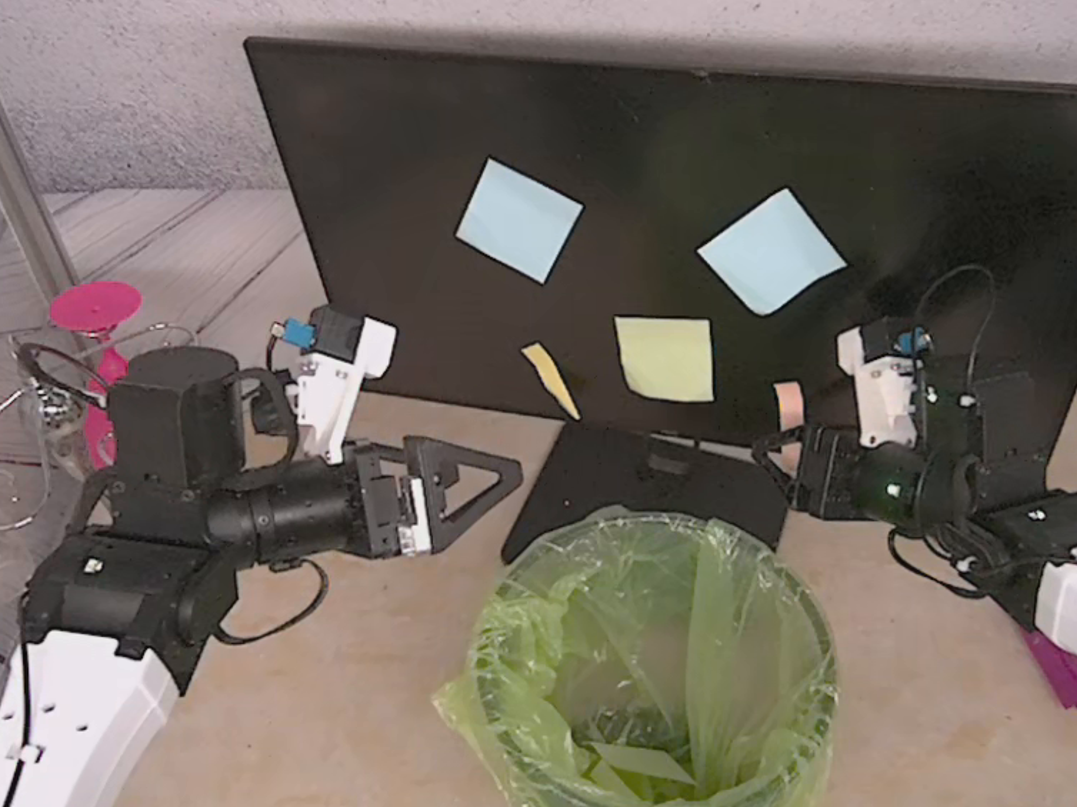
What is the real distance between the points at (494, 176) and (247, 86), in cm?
19.1
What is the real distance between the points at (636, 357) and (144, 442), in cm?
44.3
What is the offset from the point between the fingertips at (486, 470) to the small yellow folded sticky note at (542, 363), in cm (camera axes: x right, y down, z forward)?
3.1, -9.0, 23.2
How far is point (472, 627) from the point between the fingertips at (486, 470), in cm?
11.1
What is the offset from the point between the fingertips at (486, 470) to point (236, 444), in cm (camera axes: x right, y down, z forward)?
-12.6, -1.5, -11.3
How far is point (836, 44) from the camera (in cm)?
96.6
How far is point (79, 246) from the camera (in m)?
1.13
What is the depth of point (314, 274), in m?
0.92
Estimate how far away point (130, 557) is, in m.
0.52
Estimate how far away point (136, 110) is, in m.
1.01
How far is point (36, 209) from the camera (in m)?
1.07
